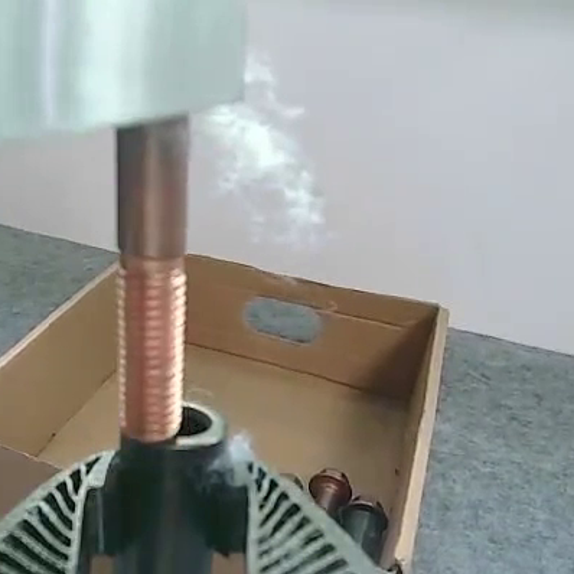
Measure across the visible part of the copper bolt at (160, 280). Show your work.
True size: about 1.0 cm
Endpoints: (118, 280), (185, 280)
Apparent size = 185 - 118 = 67 px
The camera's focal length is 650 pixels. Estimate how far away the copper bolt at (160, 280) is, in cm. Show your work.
Depth = focal length * true size / apparent size = 650 * 1.0 / 67 = 9.7 cm
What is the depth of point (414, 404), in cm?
34.1
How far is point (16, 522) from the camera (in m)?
0.10
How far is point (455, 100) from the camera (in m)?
0.41
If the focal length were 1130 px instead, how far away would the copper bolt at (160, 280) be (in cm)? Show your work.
Depth = focal length * true size / apparent size = 1130 * 1.0 / 67 = 16.9 cm
